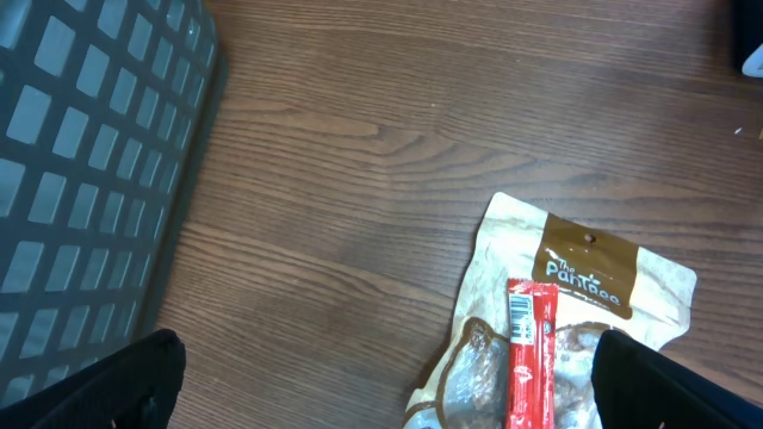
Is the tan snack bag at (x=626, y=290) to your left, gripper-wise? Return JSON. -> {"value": false}
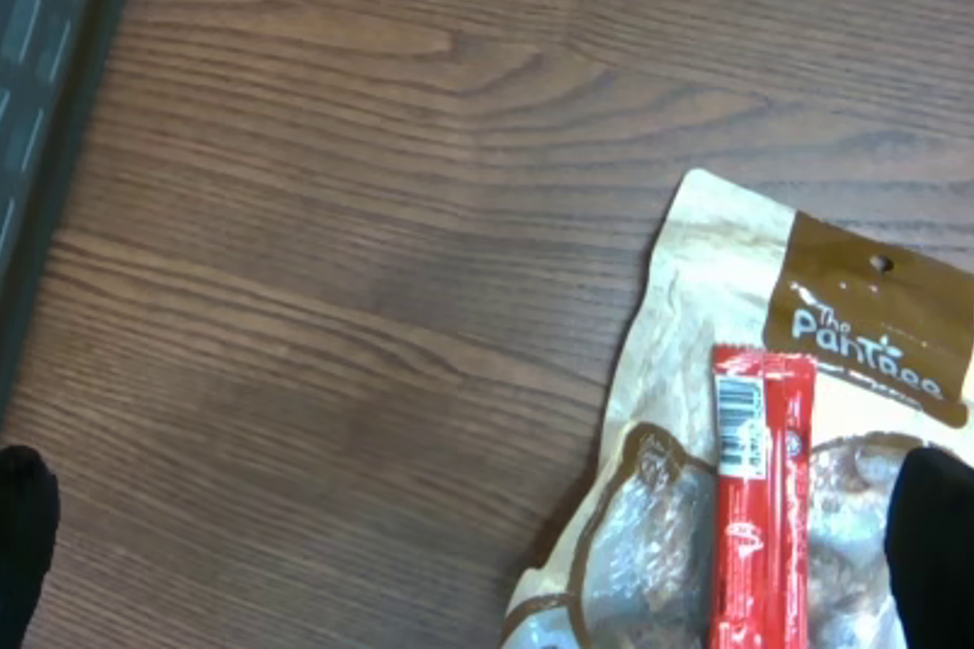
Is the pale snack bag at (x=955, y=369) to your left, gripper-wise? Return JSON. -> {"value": false}
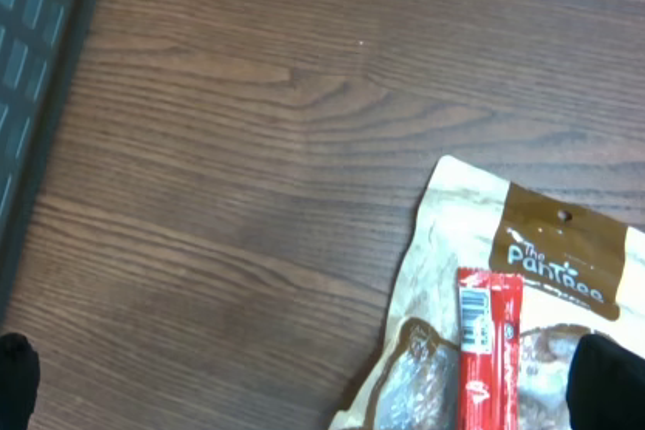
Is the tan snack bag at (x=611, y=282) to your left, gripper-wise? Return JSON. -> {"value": false}
